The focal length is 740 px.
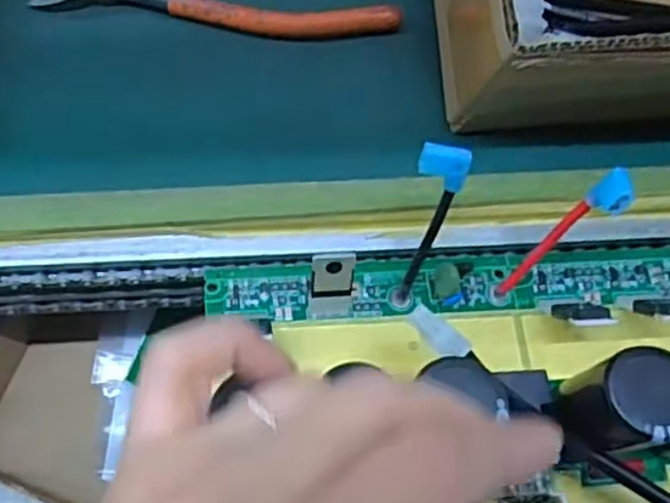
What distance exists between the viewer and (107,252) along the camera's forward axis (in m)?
0.281

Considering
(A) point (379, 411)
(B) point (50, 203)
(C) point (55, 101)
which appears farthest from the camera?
(C) point (55, 101)

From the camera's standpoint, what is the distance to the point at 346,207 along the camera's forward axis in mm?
291

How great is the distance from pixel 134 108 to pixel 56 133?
0.116ft

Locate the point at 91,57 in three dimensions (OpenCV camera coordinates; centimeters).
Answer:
(-10.7, -8.6, 31.6)

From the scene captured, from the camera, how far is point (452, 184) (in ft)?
0.851

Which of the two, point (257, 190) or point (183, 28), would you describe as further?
point (183, 28)

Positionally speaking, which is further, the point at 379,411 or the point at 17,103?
the point at 17,103

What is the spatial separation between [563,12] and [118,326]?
25.0 cm

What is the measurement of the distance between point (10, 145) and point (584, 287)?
0.241 m

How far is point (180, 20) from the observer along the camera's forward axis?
324mm

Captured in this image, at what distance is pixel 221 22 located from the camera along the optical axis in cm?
32.0

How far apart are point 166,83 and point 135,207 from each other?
0.225 feet

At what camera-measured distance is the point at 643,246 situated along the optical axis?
0.320 m

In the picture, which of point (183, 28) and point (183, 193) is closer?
point (183, 193)

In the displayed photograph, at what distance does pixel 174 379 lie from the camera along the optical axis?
0.160 meters

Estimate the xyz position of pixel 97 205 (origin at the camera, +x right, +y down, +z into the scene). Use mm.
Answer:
(-93, -18, 279)

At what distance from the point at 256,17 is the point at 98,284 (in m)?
0.134

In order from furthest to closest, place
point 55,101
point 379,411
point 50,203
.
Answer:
point 55,101
point 50,203
point 379,411

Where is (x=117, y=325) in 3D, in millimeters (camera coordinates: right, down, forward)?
(-112, 38, 366)

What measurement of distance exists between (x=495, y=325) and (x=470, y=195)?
52 millimetres

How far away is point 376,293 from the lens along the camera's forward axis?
29.3 centimetres

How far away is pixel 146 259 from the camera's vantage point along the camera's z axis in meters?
0.284
